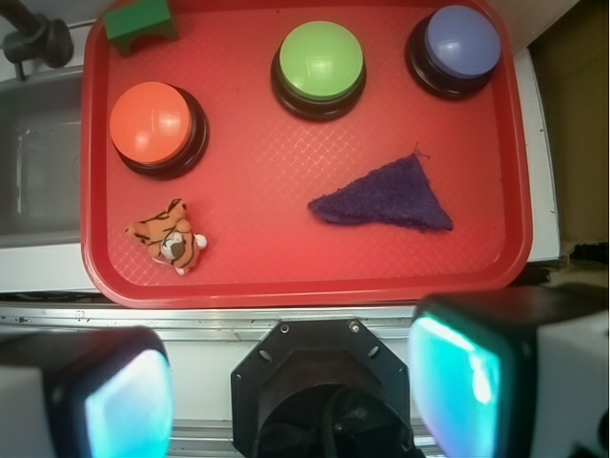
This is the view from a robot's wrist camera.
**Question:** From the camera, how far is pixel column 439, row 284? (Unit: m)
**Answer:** 0.282

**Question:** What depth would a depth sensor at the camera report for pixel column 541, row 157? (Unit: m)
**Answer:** 0.299

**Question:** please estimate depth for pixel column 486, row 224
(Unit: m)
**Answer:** 0.294

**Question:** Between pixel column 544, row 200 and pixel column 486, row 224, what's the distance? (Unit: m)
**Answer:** 0.070

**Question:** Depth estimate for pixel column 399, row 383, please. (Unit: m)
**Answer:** 0.266

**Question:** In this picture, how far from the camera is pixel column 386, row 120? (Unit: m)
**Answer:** 0.298

